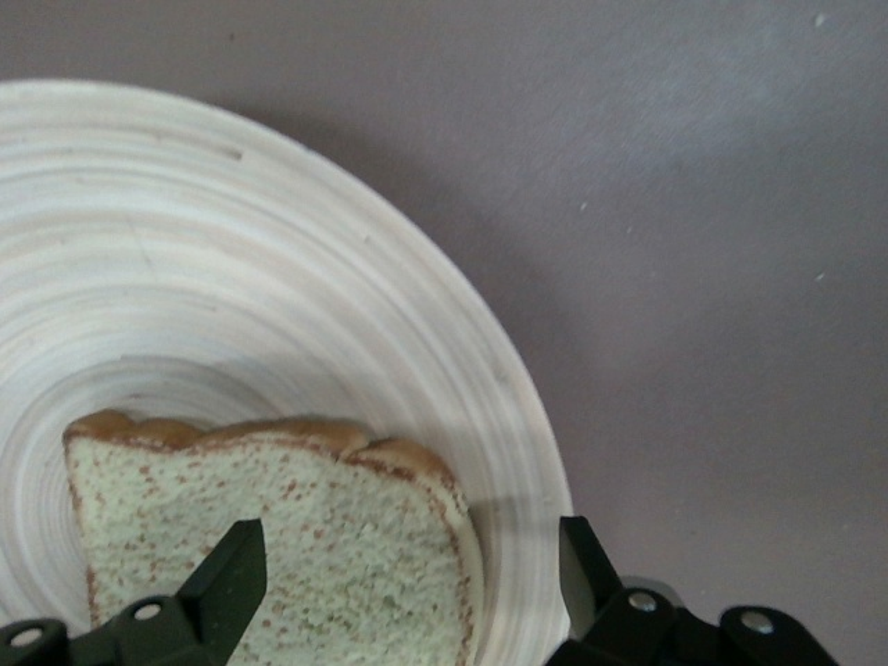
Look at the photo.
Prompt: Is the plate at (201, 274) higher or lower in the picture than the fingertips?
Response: higher

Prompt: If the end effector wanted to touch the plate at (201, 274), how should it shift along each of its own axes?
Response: left by 7.1 centimetres, up by 7.8 centimetres and forward by 2.4 centimetres

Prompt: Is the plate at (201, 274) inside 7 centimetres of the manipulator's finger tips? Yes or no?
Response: no

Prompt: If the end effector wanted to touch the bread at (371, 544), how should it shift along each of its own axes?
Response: left by 1.5 centimetres, down by 1.2 centimetres and forward by 1.4 centimetres

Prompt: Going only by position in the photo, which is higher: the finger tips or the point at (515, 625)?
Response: the finger tips

